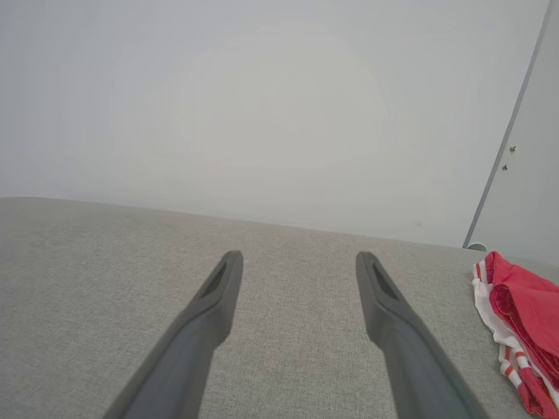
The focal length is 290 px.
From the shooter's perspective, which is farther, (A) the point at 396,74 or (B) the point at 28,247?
(A) the point at 396,74

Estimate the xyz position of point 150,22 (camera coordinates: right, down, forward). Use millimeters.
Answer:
(-227, -331, 538)

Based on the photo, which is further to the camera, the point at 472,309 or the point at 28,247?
the point at 28,247

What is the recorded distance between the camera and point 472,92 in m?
0.466

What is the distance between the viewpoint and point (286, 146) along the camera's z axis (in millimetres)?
574

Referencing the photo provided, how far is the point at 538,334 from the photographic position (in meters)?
0.205

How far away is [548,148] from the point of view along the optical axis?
0.475 metres

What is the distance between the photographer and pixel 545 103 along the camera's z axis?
1.471 ft

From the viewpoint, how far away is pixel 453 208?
0.547m

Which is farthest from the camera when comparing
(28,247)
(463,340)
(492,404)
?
(28,247)

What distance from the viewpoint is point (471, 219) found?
0.546 metres

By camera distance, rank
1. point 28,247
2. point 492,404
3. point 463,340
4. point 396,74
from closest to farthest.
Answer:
point 492,404 < point 463,340 < point 28,247 < point 396,74

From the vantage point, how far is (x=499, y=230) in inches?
21.65

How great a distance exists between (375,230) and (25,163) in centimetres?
86.4

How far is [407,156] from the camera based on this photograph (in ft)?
1.734

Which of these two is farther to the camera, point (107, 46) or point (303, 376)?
point (107, 46)

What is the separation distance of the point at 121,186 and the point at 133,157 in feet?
0.282

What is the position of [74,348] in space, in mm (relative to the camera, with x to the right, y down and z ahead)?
(-166, 113, 230)

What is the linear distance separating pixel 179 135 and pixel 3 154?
512 millimetres

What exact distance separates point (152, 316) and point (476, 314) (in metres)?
0.312

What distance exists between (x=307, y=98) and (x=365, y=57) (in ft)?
0.374

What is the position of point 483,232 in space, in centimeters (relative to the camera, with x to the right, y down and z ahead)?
(41.6, 4.6, 55.7)

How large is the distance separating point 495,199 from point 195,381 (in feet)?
2.101
